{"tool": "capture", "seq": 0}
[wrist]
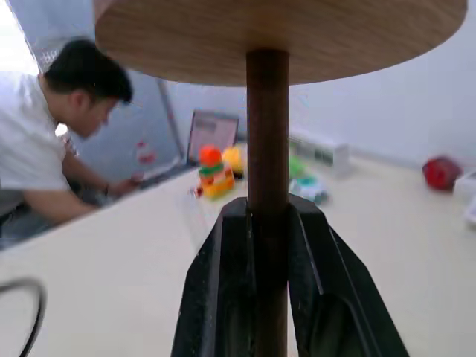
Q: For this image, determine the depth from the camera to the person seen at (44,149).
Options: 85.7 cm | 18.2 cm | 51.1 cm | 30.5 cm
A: 85.7 cm
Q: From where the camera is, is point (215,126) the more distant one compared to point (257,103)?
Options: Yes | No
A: Yes
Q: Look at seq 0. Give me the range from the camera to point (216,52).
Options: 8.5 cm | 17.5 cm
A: 8.5 cm
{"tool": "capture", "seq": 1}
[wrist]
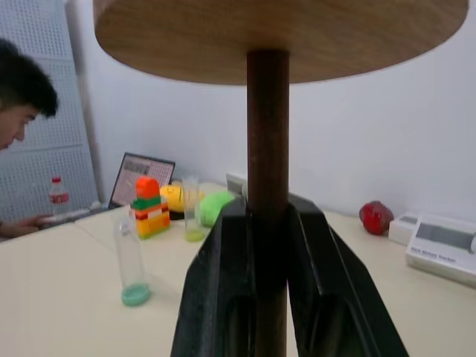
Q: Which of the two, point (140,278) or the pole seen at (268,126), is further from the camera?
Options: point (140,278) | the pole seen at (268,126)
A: point (140,278)
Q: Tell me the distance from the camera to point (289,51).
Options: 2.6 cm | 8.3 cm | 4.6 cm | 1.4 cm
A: 8.3 cm
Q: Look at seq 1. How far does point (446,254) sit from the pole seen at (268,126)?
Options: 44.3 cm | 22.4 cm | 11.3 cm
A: 44.3 cm
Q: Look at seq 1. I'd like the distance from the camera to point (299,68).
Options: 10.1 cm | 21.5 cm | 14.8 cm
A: 10.1 cm
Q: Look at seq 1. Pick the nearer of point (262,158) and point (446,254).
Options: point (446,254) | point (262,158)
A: point (262,158)
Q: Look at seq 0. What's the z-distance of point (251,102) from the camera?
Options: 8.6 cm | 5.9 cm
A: 8.6 cm
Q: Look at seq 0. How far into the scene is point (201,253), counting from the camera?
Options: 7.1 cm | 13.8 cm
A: 7.1 cm
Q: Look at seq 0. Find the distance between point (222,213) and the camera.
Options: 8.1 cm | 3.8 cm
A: 8.1 cm
